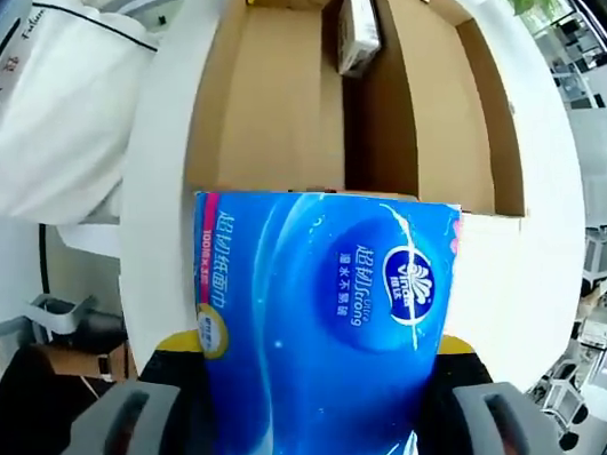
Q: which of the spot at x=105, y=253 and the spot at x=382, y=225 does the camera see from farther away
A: The spot at x=105, y=253
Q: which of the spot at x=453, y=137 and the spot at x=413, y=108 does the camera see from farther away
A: The spot at x=453, y=137
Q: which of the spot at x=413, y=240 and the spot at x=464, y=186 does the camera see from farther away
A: The spot at x=464, y=186
